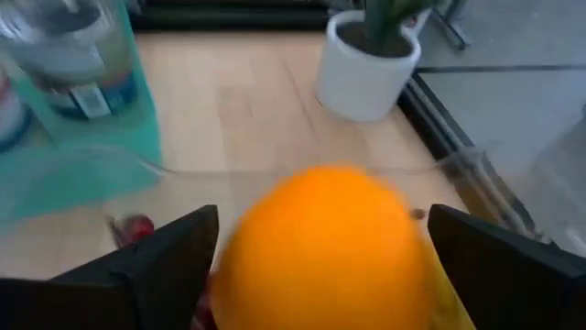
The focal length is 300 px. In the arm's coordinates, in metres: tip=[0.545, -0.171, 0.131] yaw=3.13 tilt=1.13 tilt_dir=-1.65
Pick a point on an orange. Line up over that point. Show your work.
Orange: at (320, 247)
Spot straight below the gripper: (324, 217)
Gap right in the image: about -0.005 m
Gap up in the image: about -0.018 m
Image right, in the arm's axes = (cos(yaw), sin(yaw)) = (cos(3.13), sin(3.13)) = (-1.000, 0.012)
Image up, in the arm's axes = (-sin(yaw), cos(yaw)) = (-0.012, -1.000)
Move = gap right * image right + gap up * image up = -0.005 * (-1.000, 0.012) + (-0.018) * (-0.012, -1.000) = (0.005, 0.018) m
Goal = tip + move = (0.545, -0.171) + (0.005, 0.018) = (0.550, -0.153) m
Distance to move = sqrt(0.005^2 + 0.018^2) = 0.019 m
Lined up before the move (within 0.02 m)? 0.019 < 0.02, so yes
